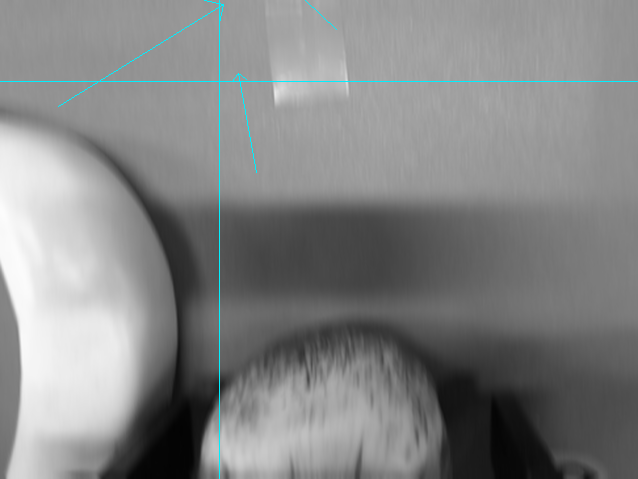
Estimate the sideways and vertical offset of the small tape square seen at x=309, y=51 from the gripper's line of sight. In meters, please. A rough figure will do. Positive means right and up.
[-0.01, 0.11]
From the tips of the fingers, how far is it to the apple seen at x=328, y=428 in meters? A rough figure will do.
0.05
